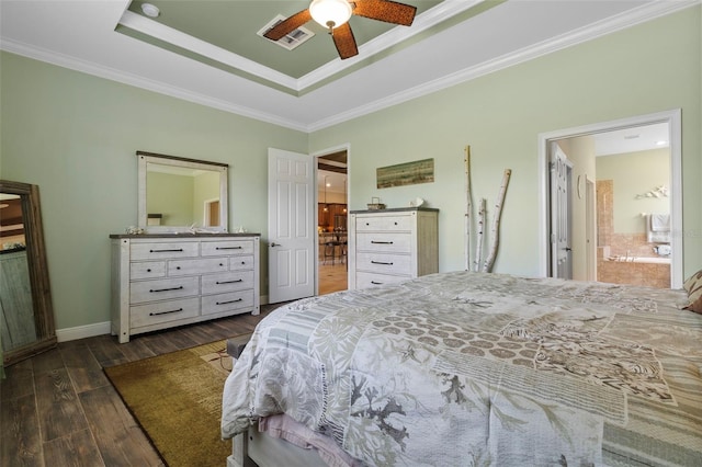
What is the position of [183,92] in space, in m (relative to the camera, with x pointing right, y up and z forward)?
(-1.98, 1.67, 3.79)

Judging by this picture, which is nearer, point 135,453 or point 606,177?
point 135,453

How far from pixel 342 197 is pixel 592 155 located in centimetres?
995

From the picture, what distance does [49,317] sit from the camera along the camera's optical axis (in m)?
2.91

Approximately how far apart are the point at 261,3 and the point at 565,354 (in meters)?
3.06

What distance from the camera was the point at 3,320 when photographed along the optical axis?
250 centimetres

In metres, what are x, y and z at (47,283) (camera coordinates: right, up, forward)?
(-2.76, -0.45, 2.92)

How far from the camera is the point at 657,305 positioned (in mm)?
1208

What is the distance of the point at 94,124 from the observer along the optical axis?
3246 mm

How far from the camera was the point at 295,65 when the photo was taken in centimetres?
353

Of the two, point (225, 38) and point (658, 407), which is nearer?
point (658, 407)

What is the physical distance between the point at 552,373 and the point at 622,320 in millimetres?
567

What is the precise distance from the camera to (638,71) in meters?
2.47

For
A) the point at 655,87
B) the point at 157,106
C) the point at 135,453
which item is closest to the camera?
the point at 135,453

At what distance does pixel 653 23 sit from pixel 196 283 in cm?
464

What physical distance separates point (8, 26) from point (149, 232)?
6.58ft

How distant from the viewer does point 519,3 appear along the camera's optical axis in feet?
7.72

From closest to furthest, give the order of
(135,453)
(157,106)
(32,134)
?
(135,453) → (32,134) → (157,106)

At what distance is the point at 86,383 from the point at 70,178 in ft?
6.60

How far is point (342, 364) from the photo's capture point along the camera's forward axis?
87 centimetres

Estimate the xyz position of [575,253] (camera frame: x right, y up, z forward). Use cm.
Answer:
(278, -25, 397)

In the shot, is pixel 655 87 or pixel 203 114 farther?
pixel 203 114

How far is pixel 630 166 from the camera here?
19.3 ft
